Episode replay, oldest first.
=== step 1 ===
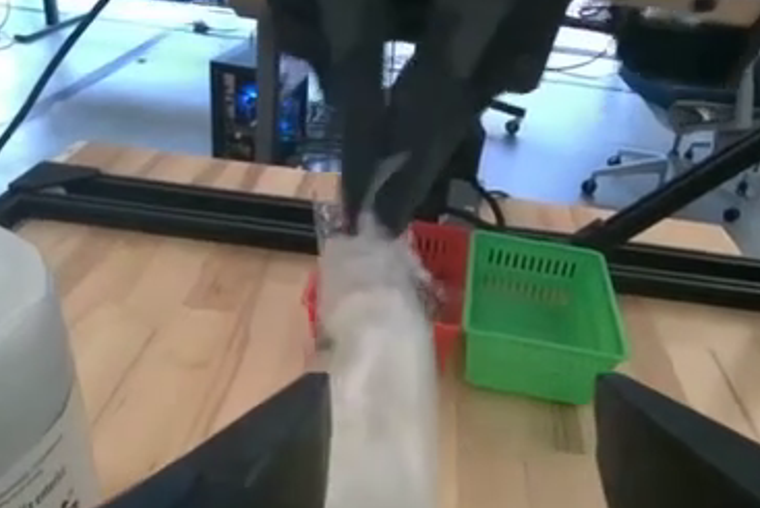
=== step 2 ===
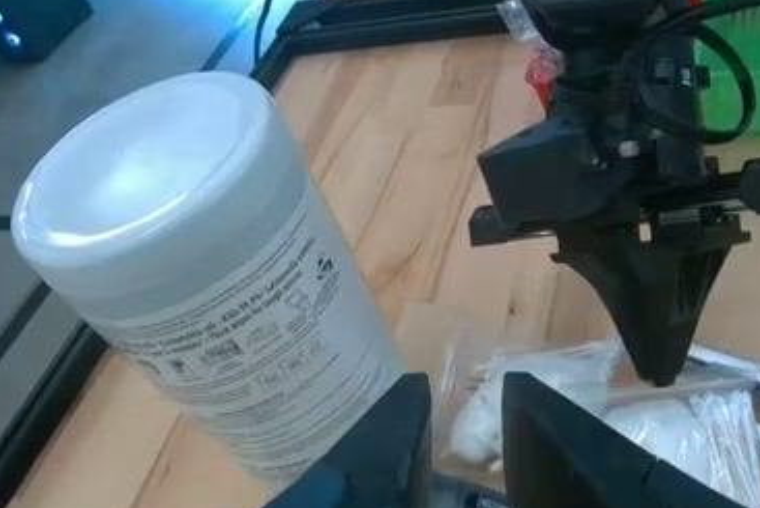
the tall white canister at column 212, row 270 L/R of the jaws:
left
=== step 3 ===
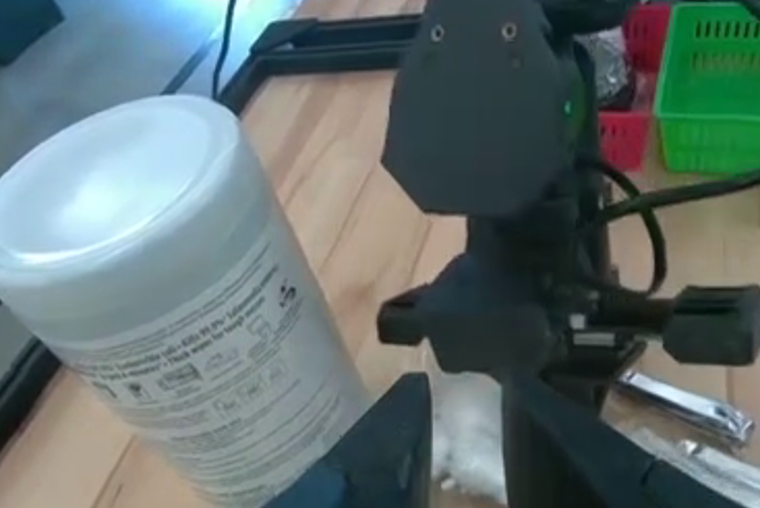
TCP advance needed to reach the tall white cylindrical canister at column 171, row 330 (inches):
4.5
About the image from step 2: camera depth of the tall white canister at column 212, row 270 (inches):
8.9
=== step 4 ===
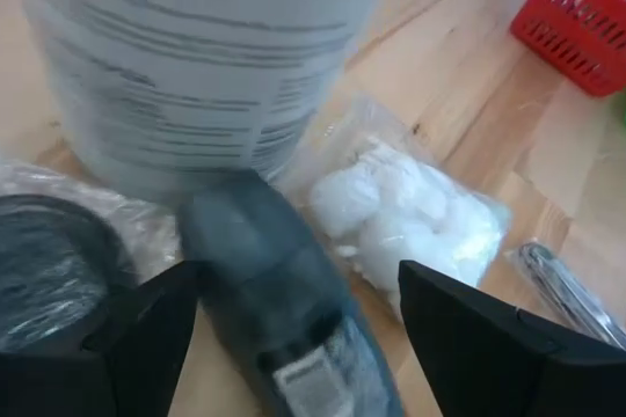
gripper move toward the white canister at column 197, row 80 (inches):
left 1.1, up 2.1, back 0.0
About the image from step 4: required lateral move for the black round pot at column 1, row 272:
left
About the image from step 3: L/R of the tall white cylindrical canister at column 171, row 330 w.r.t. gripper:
left
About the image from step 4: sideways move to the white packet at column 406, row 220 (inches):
right 1.8
